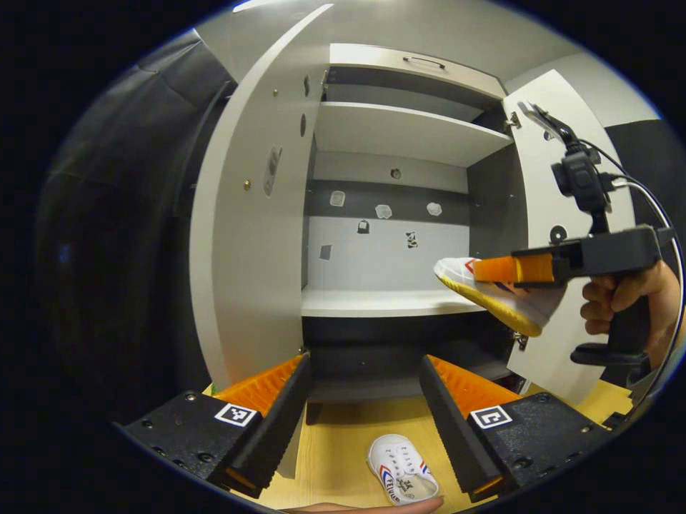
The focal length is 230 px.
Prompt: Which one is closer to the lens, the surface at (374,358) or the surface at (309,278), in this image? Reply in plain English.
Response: Between the surface at (374,358) and the surface at (309,278), the one closer to the camera is the surface at (374,358).

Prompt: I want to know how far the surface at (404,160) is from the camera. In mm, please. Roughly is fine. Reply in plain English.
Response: The distance from the camera to the surface at (404,160) is 642 mm.

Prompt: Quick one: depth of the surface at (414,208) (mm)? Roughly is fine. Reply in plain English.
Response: Looking through the camera, the surface at (414,208) is about 651 mm away.

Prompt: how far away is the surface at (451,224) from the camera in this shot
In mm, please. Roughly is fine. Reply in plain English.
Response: The surface at (451,224) has a depth from the camera of 659 mm.

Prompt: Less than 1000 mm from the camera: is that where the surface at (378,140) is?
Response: Yep

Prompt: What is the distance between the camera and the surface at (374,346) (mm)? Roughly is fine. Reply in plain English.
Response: Measured from the camera, the surface at (374,346) is 575 mm away.

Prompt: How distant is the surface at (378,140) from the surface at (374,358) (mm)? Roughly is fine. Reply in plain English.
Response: The real-world distance between the surface at (374,358) and the surface at (378,140) is approximately 652 mm.

